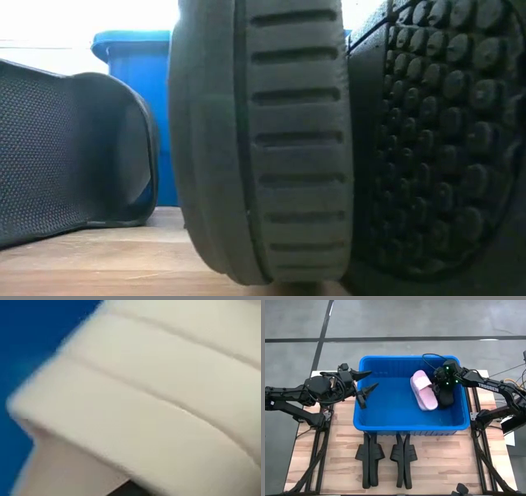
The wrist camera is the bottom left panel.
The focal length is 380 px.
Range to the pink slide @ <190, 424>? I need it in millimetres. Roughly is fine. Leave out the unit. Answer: 110
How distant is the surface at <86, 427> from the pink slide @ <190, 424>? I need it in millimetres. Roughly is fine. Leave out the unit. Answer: 32
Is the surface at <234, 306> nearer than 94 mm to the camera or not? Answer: no
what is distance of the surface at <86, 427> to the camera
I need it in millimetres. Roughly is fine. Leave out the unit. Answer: 120
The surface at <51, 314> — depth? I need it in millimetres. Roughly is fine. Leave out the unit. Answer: 320
